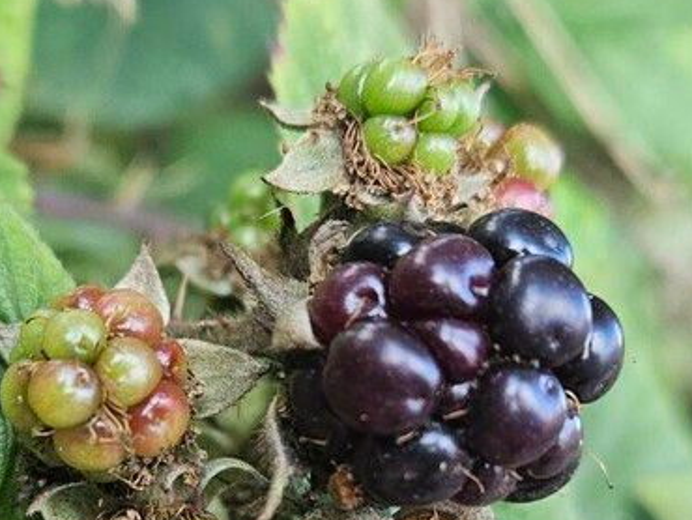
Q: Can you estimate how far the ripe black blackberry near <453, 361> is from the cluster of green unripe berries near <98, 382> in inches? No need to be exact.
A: 1
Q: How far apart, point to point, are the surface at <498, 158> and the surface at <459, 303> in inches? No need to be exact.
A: 1
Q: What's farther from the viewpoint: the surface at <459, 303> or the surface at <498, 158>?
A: surface at <498, 158>
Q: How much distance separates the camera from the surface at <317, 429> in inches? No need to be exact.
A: 5
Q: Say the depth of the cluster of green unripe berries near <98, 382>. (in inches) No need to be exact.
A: 5
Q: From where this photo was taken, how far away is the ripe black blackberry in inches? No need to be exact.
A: 5
